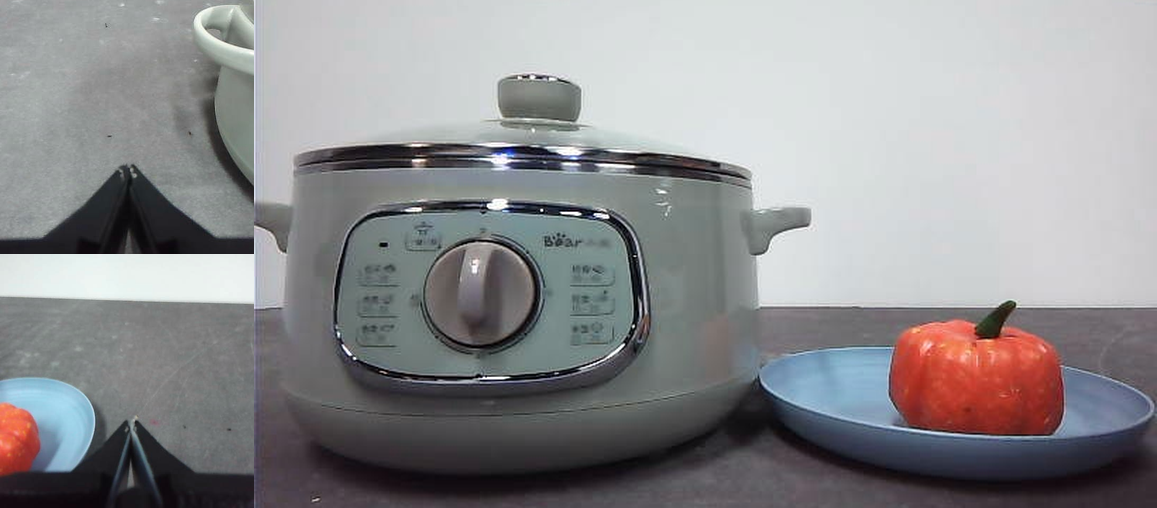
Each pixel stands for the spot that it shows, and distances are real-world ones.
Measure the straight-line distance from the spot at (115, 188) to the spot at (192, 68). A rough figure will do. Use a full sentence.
Measured point to point, the spot at (115, 188) and the spot at (192, 68) are 30 cm apart.
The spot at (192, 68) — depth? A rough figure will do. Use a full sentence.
From where the picture was taken, the spot at (192, 68) is about 38 cm away.
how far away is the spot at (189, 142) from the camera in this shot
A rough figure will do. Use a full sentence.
The photo places the spot at (189, 142) at a depth of 29 cm.
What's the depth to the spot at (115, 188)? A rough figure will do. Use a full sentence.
Along the camera's viewing axis, the spot at (115, 188) is 11 cm out.
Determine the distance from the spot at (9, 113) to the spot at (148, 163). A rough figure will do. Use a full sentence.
Going straight from the spot at (9, 113) to the spot at (148, 163) covers 16 cm.
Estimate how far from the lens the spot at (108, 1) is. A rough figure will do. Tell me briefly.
The depth of the spot at (108, 1) is 56 cm.
